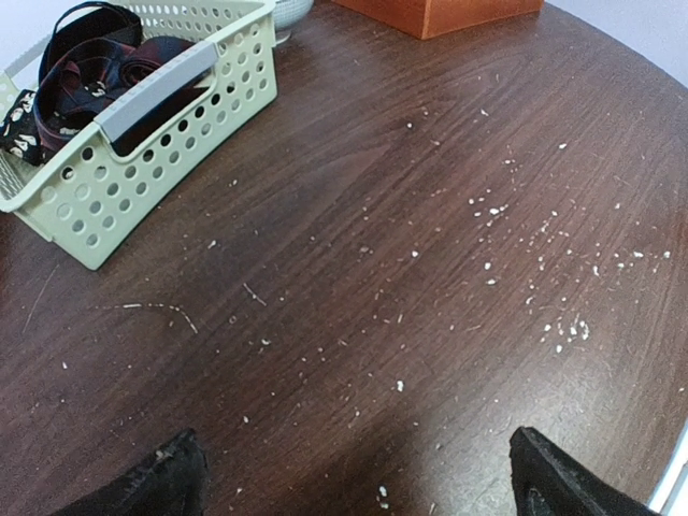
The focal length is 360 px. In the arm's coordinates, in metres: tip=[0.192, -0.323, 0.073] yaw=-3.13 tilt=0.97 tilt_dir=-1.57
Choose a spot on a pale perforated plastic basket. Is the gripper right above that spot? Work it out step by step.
Pale perforated plastic basket: at (89, 196)
Where the gripper would land: (357, 456)
Error right in the image ≈ -0.148 m
Error up in the image ≈ 0.113 m
Image right, in the arm's axes = (cos(yaw), sin(yaw)) = (cos(-3.13), sin(-3.13)) = (-1.000, -0.012)
Image up, in the arm's axes = (-sin(yaw), cos(yaw)) = (0.012, -1.000)
Move = error right × image right + error up × image up = -0.148 × (-1.000, -0.012) + 0.113 × (0.012, -1.000) = (0.149, -0.111) m
Goal = tip + move = (0.192, -0.323) + (0.149, -0.111) = (0.341, -0.434) m
Distance to move = √(0.149² + (-0.111)²) = 0.186 m
Lined up (within 0.02 m)? 0.186 ≥ 0.02, so no
